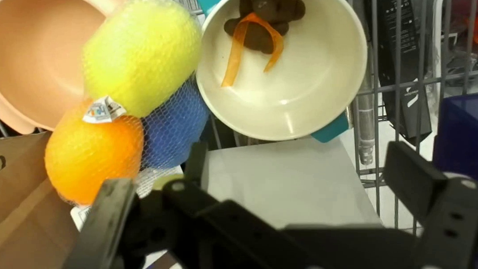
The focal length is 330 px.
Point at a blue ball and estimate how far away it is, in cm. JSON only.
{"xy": [174, 126], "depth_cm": 24.0}
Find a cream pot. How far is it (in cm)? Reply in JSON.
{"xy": [315, 79], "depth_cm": 28.5}
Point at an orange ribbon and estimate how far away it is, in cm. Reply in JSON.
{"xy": [234, 59], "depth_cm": 27.5}
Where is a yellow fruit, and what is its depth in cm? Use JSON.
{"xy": [140, 55], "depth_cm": 19.2}
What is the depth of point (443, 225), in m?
0.088
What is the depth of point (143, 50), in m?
0.192
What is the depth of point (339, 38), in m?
0.248
